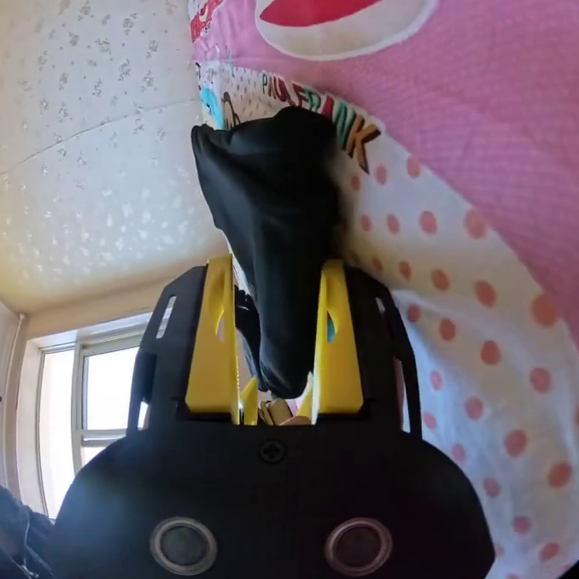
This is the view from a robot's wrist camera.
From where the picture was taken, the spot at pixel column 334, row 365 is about 0.073 meters away.
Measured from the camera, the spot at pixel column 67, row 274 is 1.298 meters away.
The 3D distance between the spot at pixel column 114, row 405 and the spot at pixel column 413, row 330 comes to 1.959 meters.
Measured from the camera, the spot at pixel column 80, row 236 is 1.136 meters away.
